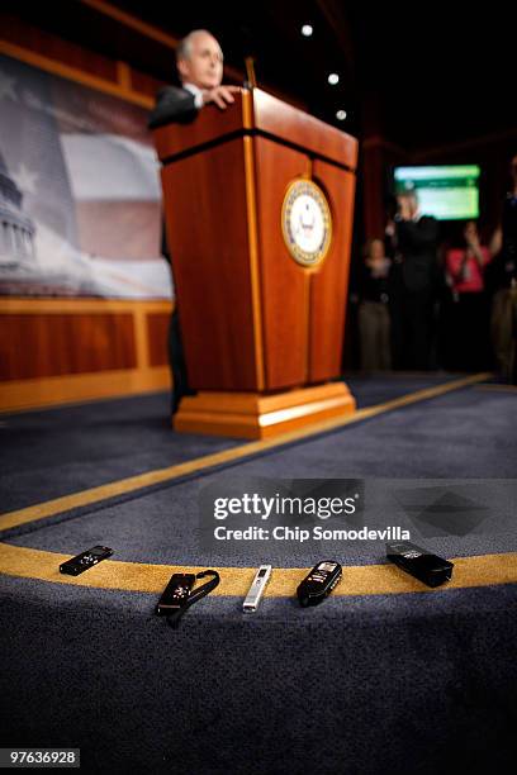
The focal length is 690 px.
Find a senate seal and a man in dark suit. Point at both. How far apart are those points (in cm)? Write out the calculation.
Senate seal: at (306, 222), depth ≈ 288.3 cm
Man in dark suit: at (186, 109), depth ≈ 265.6 cm
Offset across the image ≈ 60.3 cm
Depth offset = 288.3 - 265.6 = 22.7 cm
Distance = √(offset across the image² + depth offset²) = √(60.3² + 22.7²) = 64.4 cm
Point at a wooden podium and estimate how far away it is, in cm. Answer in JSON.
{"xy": [256, 264], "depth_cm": 265.5}
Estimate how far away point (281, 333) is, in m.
2.78
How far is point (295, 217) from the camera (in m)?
2.81
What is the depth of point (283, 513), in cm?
191.1
